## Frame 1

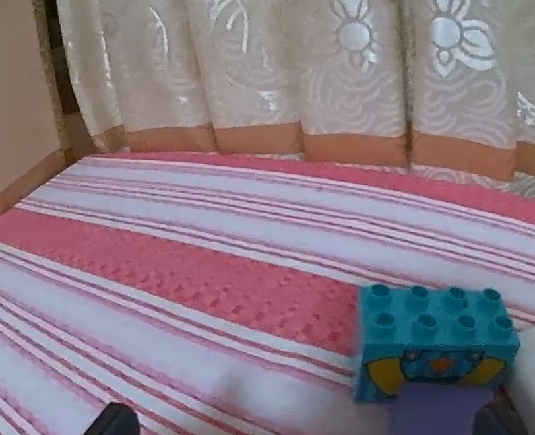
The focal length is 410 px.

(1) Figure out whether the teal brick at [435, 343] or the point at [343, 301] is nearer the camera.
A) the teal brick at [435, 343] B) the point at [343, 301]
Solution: A)
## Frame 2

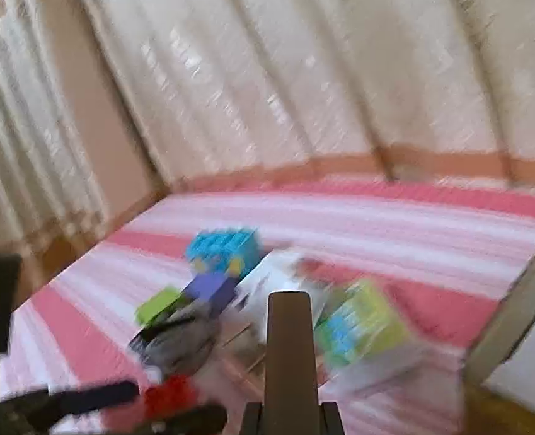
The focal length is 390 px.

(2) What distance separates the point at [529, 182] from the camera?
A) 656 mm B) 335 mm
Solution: B)
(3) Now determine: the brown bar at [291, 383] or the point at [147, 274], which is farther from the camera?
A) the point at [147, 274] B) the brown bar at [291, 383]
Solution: A)
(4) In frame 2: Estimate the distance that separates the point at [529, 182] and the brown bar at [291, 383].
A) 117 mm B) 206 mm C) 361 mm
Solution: C)
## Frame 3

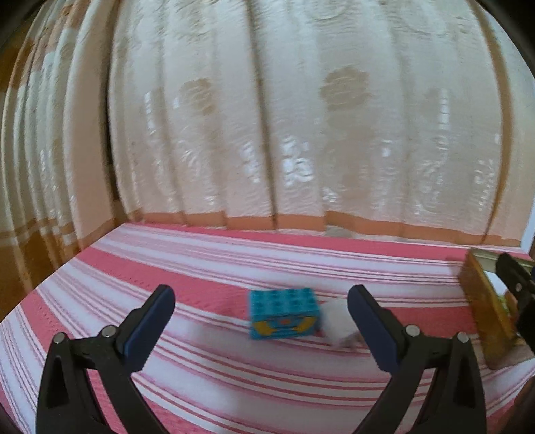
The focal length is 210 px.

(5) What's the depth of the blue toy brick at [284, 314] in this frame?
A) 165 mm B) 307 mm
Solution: A)
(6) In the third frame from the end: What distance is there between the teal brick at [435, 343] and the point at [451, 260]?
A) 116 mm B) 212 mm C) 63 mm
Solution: A)
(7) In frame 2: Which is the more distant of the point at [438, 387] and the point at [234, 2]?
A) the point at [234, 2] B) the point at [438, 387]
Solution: A)
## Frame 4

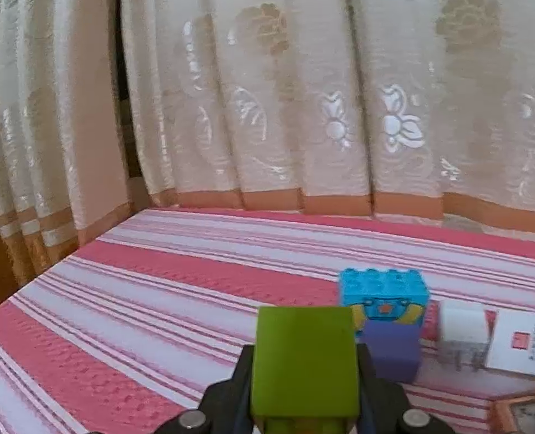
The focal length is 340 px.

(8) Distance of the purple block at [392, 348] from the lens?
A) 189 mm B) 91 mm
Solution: A)
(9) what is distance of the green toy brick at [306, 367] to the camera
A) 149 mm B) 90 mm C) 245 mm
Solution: B)
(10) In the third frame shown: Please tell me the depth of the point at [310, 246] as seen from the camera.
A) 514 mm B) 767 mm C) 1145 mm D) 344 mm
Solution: D)
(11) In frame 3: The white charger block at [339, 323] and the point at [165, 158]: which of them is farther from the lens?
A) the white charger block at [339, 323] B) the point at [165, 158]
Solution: B)
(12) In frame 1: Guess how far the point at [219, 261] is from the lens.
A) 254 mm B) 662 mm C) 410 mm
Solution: A)
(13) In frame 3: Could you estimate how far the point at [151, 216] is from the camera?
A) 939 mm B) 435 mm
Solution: B)
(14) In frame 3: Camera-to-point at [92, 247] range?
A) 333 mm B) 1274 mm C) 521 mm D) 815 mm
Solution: A)
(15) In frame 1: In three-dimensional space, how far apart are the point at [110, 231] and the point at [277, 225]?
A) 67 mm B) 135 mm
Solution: B)
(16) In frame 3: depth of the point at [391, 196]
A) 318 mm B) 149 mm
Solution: A)
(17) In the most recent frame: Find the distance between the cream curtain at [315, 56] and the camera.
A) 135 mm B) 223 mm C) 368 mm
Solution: C)
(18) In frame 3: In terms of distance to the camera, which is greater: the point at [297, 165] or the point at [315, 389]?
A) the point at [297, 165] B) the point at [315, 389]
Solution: A)
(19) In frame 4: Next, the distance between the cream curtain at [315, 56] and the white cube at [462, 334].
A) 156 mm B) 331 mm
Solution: B)
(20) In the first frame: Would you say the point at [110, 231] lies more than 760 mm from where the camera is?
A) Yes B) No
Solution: B)
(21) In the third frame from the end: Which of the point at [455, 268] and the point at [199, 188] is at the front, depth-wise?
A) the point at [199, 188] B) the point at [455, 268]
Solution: B)
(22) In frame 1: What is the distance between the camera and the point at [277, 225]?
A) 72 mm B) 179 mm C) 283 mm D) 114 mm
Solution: C)
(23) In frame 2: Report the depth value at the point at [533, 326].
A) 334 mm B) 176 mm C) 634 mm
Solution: B)
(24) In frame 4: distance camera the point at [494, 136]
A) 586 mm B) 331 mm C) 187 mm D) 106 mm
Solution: B)
